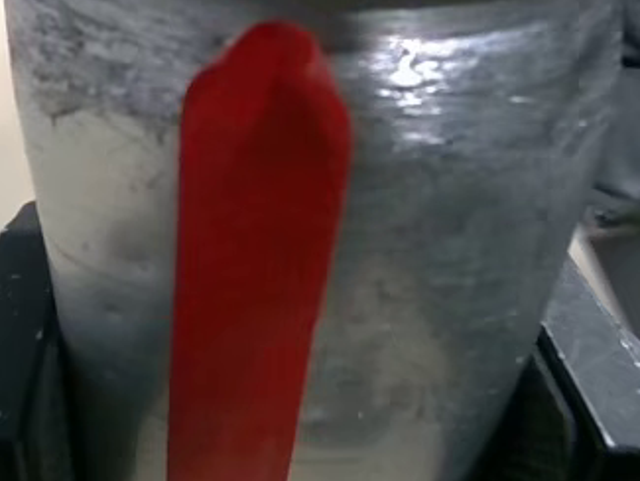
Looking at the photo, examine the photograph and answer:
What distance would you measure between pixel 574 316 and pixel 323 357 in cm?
2.5

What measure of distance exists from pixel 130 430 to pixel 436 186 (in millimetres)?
32

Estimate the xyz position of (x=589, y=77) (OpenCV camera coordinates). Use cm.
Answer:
(1.9, -1.2, 5.8)

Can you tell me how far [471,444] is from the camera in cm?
7.0

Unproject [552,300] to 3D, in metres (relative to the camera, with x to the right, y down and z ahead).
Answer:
(0.020, 0.005, 0.072)

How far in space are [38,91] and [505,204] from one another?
0.035m

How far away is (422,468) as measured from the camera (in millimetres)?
67

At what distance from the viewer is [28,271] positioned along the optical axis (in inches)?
2.66

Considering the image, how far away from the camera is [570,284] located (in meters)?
0.074

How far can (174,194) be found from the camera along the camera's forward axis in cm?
5.3

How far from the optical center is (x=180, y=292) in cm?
5.5

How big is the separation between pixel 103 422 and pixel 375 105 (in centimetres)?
3.6

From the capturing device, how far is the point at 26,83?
55mm

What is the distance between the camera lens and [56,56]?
0.053 metres
